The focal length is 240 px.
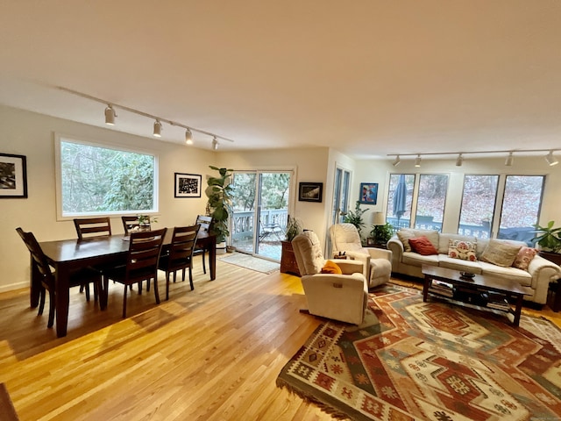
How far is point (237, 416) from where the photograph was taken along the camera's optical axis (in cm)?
159

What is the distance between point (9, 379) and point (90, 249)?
1.19 metres

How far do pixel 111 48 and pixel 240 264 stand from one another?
12.5 feet

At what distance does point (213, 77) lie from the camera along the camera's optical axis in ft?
6.22

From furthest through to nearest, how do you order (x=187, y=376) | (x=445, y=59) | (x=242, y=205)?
(x=242, y=205)
(x=187, y=376)
(x=445, y=59)

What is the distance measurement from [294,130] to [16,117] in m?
3.56

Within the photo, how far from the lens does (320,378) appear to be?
6.31 ft

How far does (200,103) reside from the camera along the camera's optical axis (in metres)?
2.47

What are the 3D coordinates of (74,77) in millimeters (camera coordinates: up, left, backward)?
(1117, 1729, -2008)

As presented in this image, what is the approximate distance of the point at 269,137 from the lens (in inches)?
152

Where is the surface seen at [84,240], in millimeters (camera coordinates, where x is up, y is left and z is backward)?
(-382, 2472, -3012)

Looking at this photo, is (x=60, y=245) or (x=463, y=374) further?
(x=60, y=245)

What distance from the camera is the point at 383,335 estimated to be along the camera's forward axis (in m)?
2.56

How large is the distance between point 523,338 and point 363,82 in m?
3.23

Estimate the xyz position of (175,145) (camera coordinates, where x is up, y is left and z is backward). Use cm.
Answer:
(134, 215, -491)

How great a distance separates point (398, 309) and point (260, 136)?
126 inches

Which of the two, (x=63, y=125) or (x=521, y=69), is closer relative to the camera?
(x=521, y=69)

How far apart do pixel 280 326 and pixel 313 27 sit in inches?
105

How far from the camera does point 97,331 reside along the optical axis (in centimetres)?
241

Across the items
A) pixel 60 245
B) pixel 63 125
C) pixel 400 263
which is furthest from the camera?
pixel 400 263

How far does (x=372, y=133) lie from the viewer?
3.31 metres

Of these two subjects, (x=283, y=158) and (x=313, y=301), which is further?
(x=283, y=158)

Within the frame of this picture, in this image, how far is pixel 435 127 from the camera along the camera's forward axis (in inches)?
113
